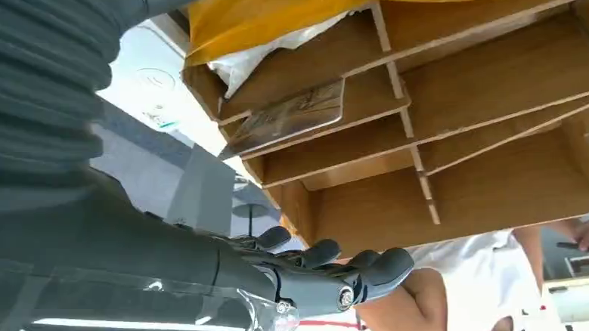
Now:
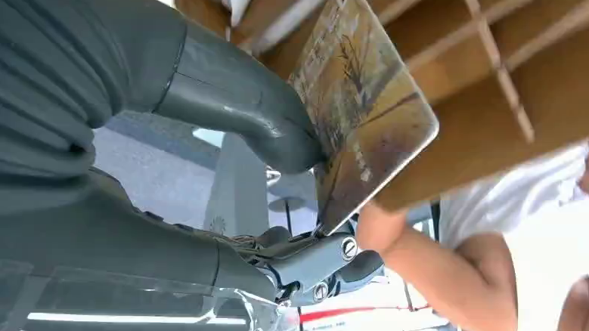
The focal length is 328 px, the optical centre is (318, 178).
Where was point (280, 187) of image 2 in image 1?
[247, 193]
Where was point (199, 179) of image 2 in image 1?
[166, 176]
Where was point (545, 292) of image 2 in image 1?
[471, 328]
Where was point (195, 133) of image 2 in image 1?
[168, 130]
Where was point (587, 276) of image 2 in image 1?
[509, 317]
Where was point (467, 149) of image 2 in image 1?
[396, 221]
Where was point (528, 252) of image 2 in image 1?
[461, 290]
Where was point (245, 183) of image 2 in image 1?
[212, 188]
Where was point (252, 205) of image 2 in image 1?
[216, 208]
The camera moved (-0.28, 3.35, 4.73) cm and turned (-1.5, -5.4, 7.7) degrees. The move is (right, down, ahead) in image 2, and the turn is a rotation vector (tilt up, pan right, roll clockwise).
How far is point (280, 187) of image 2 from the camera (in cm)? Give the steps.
Same point in image 1: (247, 193)
Lens distortion: small
Corrected for the turn = (247, 193) rotated by (1.5, 5.4, -7.7) degrees = (281, 191)
Shift in y = 191 − 187 = 4 px, too small to triangulate
Depth by eye ≈ 224.8 cm
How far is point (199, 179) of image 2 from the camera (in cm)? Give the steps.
Same point in image 1: (166, 176)
Lens distortion: small
Corrected for the turn = (166, 176) rotated by (1.5, 5.4, -7.7) degrees = (203, 185)
Shift in y = 185 − 179 = 6 px, too small to triangulate
Depth by eye ≈ 194.0 cm
